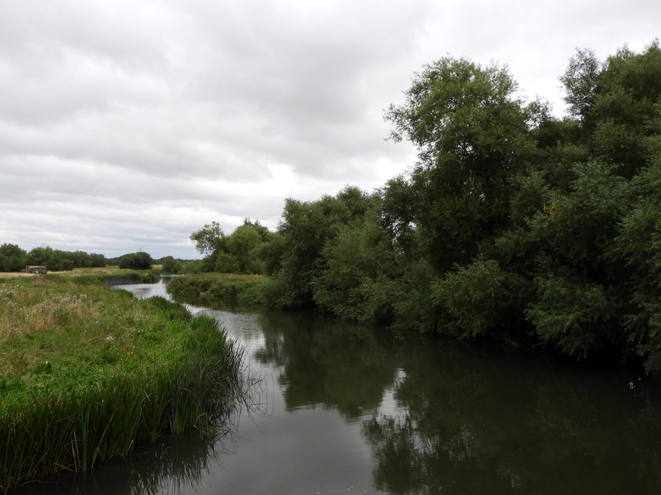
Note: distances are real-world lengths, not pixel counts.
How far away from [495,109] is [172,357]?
50.7 feet

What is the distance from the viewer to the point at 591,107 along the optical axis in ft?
58.7

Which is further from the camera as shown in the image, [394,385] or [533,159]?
[533,159]

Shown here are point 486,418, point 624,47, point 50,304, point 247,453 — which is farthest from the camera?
point 624,47

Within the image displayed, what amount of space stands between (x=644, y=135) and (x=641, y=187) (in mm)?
4387

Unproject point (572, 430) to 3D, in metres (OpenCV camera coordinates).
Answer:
(5.20, 3.93, 9.49)

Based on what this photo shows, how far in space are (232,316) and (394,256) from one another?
12.4m

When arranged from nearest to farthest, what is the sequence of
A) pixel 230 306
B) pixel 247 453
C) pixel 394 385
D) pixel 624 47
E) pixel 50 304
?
pixel 247 453 → pixel 394 385 → pixel 50 304 → pixel 624 47 → pixel 230 306

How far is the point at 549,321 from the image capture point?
13.3m

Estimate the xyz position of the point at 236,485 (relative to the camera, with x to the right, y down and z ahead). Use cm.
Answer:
(-153, 388, 718)

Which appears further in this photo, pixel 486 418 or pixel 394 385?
pixel 394 385

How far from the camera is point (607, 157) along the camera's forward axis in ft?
52.0

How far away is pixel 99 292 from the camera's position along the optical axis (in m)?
27.4

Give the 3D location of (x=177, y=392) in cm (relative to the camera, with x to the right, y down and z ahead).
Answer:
(-305, 290, 879)

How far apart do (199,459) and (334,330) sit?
17654 mm

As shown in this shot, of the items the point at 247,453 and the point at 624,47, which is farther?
the point at 624,47

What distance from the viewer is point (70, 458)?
6.96 meters

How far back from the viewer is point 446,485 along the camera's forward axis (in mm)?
7134

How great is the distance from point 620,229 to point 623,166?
5.31 meters

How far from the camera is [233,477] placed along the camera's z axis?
7467mm

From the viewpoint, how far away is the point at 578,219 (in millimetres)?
13483

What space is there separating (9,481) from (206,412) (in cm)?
391

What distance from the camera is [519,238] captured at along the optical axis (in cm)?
1549
